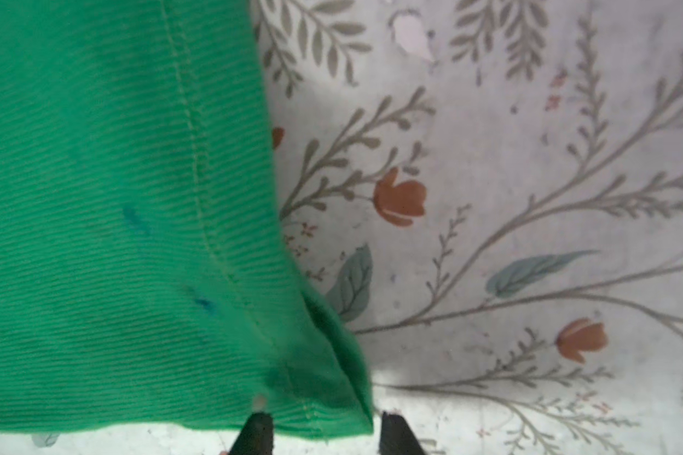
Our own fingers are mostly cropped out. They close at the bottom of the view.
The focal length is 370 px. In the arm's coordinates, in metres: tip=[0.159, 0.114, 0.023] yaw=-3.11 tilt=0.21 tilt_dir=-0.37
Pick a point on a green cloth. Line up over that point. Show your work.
Green cloth: pixel (51, 274)
Where the gripper would land: (331, 398)
Error right in the image ~ -0.073 m
Error up in the image ~ 0.035 m
Image right, in the arm's axes = (cos(yaw), sin(yaw)) = (cos(-3.11), sin(-3.11)) = (-1.000, -0.032)
Image up, in the arm's axes = (-sin(yaw), cos(yaw)) = (0.032, -1.000)
Move = error right * image right + error up * image up = -0.073 * (-1.000, -0.032) + 0.035 * (0.032, -1.000) = (0.074, -0.033) m
New position = tip + move = (0.159, 0.114) + (0.074, -0.033) = (0.233, 0.081) m
Length of the move = sqrt(0.074**2 + (-0.033)**2) = 0.081 m
Lined up already (within 0.02 m)? 0.081 >= 0.02, so no
